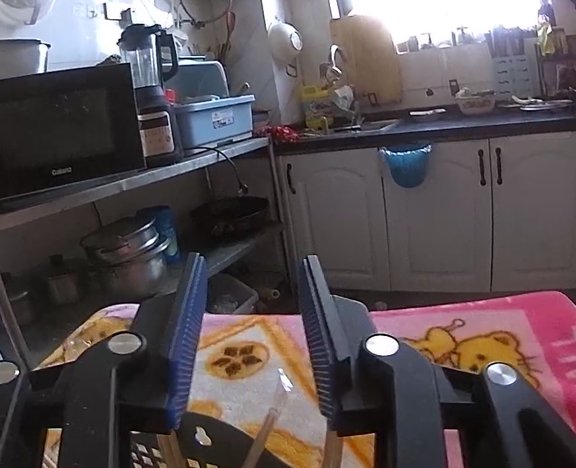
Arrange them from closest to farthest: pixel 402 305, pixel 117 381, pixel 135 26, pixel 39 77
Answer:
pixel 117 381
pixel 39 77
pixel 135 26
pixel 402 305

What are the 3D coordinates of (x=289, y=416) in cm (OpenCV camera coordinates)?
(0.6, 20.8, 42.9)

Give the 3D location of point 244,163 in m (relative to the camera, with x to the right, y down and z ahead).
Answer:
(-0.188, -0.305, 1.733)

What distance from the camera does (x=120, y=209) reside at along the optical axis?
1.401m

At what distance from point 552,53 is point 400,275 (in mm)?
1179

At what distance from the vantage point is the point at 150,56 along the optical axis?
109.9 centimetres

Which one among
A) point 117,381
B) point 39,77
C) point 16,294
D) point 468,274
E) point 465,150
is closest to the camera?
point 117,381

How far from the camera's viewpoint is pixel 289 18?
1905 millimetres

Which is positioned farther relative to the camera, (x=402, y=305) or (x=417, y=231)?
(x=402, y=305)

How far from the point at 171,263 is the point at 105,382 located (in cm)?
122.9

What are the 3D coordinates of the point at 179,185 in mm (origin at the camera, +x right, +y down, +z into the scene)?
(-464, -204, 1680)

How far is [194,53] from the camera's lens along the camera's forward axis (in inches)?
67.47

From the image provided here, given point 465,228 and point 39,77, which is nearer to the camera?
point 39,77

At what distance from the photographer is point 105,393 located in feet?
0.218

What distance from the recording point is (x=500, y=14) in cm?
155.9

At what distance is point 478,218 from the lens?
135.4cm

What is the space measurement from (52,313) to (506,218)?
1.508 m

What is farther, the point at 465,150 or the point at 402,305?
the point at 402,305

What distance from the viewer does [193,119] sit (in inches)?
51.00

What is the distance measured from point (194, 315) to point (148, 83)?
119.0cm

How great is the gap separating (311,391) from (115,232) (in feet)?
2.722

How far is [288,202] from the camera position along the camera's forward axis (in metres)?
1.697

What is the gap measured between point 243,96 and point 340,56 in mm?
497
